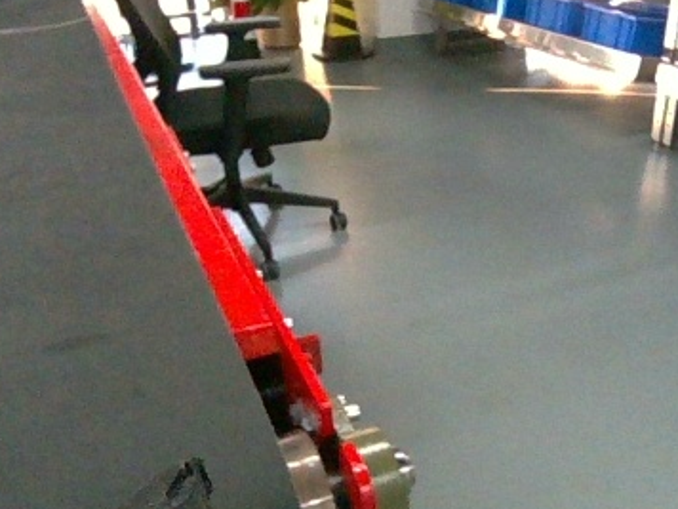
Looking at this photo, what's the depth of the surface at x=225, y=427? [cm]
approx. 46.2 cm
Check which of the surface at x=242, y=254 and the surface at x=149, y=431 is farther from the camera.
the surface at x=242, y=254
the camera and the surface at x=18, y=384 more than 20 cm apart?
yes
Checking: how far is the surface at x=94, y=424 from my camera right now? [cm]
approx. 47.3 cm
